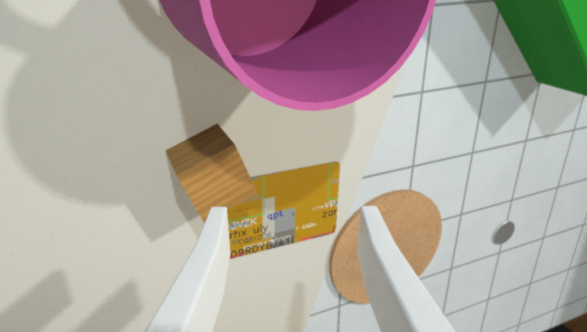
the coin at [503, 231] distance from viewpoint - 38.5 centimetres
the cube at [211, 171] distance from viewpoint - 21.3 centimetres
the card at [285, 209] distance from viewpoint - 28.0 centimetres
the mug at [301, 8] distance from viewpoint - 22.7 centimetres
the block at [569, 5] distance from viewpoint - 24.2 centimetres
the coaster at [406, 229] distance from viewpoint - 32.9 centimetres
